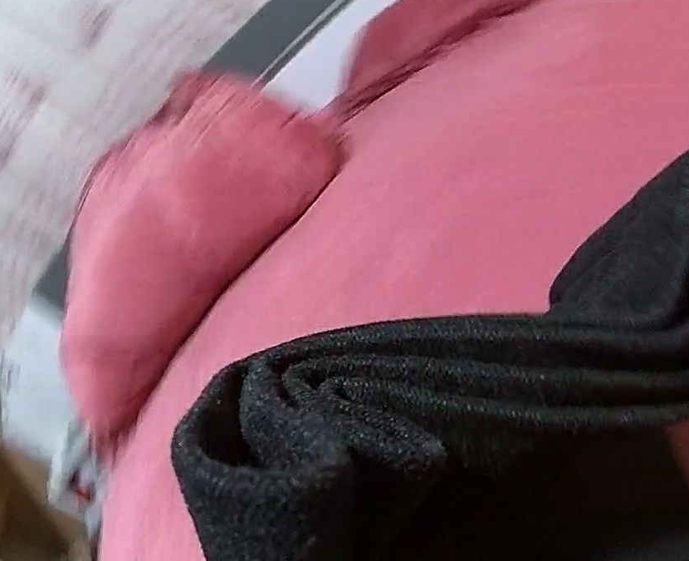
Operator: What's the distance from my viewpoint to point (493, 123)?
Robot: Roughly 2.2ft
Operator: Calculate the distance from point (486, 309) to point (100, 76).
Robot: Roughly 5.6ft
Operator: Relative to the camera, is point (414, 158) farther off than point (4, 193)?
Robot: No
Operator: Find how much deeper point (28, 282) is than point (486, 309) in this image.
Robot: Roughly 4.2ft
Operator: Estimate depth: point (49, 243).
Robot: Roughly 5.5ft
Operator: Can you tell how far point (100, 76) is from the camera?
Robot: Roughly 5.2ft
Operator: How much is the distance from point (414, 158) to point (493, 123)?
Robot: Roughly 0.5ft
